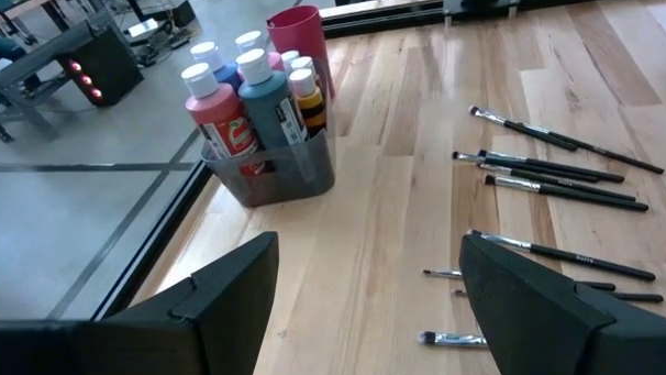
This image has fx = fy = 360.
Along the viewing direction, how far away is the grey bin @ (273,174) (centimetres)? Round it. approx. 39 cm
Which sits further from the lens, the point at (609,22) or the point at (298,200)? the point at (609,22)
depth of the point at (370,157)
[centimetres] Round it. approx. 44 cm
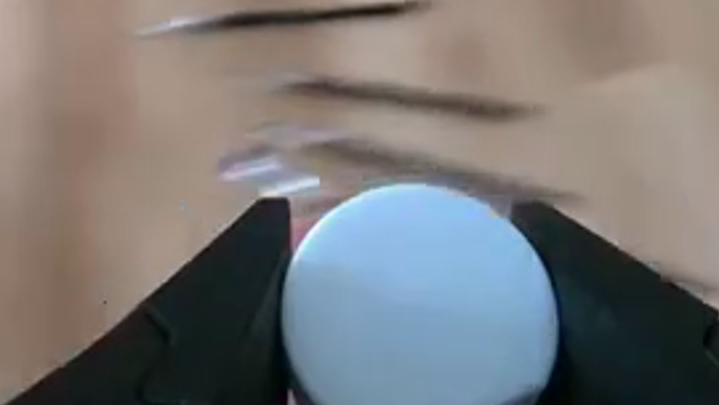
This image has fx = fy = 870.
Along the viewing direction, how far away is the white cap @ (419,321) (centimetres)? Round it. approx. 8 cm
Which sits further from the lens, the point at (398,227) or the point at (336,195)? the point at (336,195)
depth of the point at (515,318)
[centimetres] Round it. approx. 8 cm
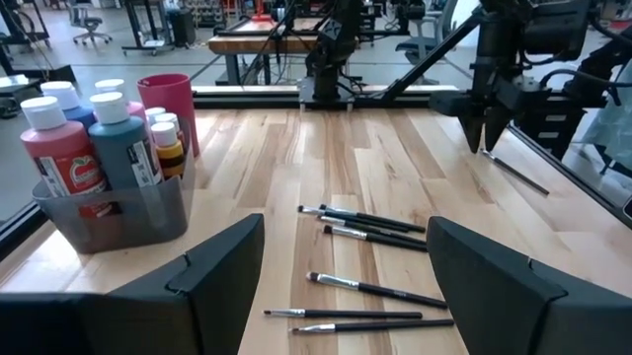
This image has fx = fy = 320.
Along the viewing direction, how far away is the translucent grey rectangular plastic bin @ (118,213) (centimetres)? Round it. approx. 33 cm
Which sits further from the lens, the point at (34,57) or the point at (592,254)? the point at (34,57)
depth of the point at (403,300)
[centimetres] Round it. approx. 30 cm
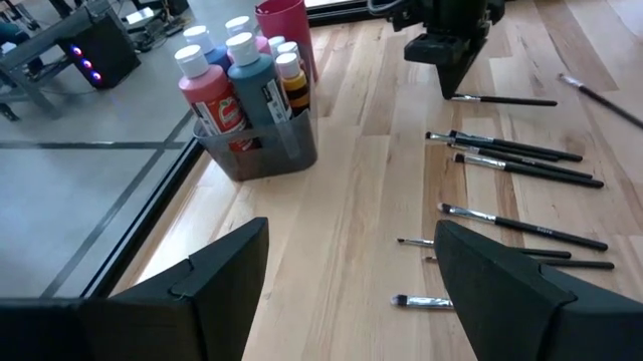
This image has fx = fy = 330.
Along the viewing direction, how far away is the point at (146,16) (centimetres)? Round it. approx. 374 cm
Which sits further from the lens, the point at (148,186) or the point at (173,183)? the point at (148,186)
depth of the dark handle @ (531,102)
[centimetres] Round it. approx. 40 cm
